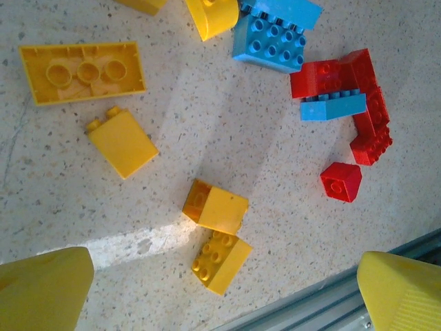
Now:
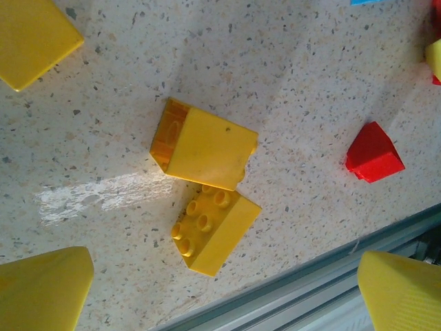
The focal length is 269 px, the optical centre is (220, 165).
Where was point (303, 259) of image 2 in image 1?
[284, 294]
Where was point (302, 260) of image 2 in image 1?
[284, 295]
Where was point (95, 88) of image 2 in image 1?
[156, 174]
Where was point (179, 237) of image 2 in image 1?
[198, 269]
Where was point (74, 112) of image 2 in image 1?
[143, 187]
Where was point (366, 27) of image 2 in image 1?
[312, 132]
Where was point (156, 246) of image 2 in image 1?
[180, 277]
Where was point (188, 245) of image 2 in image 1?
[206, 272]
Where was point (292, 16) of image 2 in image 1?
[266, 129]
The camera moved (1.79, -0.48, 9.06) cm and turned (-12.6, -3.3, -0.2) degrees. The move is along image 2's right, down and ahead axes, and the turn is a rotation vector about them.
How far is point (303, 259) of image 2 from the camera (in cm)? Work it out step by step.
Match in image 1: (284, 294)
Lens distortion: small
Without the rotation = (284, 294) rotated by (12.6, 3.3, 0.2) degrees = (295, 229)
Disparity in y = 229 - 259 = -30 px
Pixels from centre = 229 - 165 = 64 px
Depth = (focal length · move down - pixels from centre · move ahead) / disparity = (269 · (-0.48) - 64 · 9.06) / (-30) = (-129.12 - 579.84) / (-30) = -708.96 / (-30) = 23.6 cm
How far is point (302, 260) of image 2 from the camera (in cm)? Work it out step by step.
Match in image 1: (284, 295)
Lens distortion: small
Without the rotation = (284, 295) rotated by (12.6, 3.3, 0.2) degrees = (295, 230)
Disparity in y = 230 - 260 = -30 px
Pixels from centre = 230 - 165 = 65 px
Depth = (focal length · move down - pixels from centre · move ahead) / disparity = (269 · (-0.48) - 65 · 9.06) / (-30) = (-129.12 - 588.9) / (-30) = -718.02 / (-30) = 23.9 cm
